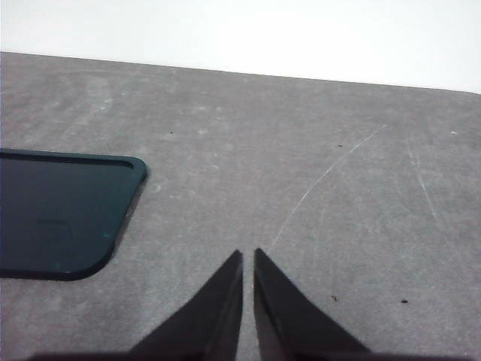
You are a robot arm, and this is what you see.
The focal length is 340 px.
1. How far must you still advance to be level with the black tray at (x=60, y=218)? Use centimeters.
15.7 cm.
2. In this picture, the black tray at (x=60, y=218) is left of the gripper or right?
Left.
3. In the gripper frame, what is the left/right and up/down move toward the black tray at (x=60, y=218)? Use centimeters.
Left by 16.0 cm / down by 6.5 cm.
